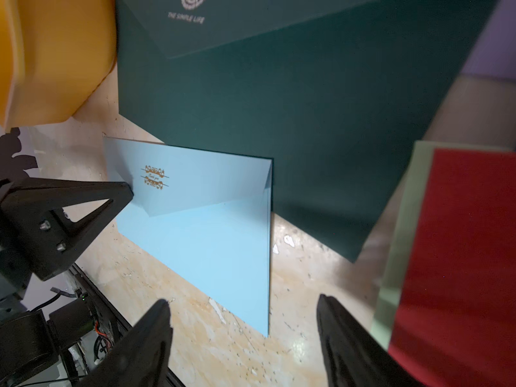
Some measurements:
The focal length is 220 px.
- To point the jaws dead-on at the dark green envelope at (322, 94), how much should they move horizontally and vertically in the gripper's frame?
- right: 3.1 centimeters; up: 7.9 centimeters
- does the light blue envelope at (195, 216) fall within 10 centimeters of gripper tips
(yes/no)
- yes
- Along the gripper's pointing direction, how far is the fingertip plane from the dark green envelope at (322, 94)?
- 3.5 centimeters
